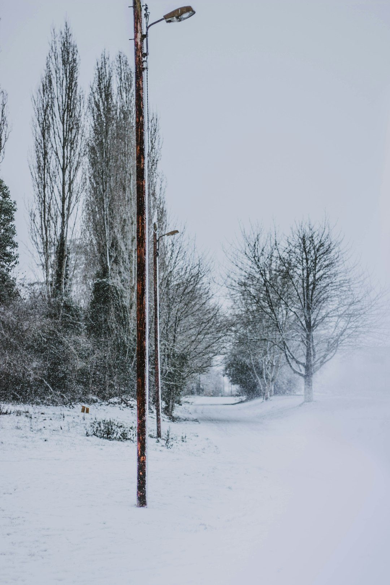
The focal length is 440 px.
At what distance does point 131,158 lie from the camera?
24094 millimetres

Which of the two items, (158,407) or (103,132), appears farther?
(103,132)

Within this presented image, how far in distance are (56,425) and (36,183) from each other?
1371 cm

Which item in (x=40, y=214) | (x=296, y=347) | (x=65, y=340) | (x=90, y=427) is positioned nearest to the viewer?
(x=90, y=427)

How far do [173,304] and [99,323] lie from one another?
375 centimetres

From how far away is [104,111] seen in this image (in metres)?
24.8

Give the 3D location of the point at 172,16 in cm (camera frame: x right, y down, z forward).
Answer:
(-33, -401, 633)

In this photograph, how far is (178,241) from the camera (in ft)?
74.9

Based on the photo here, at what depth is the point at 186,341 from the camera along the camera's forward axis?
70.5ft

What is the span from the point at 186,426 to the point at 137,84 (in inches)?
576

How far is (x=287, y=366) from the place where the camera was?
35031mm

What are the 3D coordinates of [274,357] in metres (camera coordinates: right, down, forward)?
(5.56, 4.55, 30.38)

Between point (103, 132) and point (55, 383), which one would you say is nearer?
point (55, 383)

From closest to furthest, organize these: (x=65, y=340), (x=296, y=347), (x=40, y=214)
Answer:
(x=65, y=340) → (x=40, y=214) → (x=296, y=347)

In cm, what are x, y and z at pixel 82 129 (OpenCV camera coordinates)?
(-605, -878, 2348)

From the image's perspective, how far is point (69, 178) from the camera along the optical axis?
2242 centimetres

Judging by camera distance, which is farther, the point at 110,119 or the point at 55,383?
the point at 110,119

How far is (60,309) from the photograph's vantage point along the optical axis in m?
19.4

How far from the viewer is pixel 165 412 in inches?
824

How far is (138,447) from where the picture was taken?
6.27 metres

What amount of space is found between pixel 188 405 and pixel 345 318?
1891 centimetres

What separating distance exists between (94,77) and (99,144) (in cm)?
490

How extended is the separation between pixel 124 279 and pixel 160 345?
413 cm
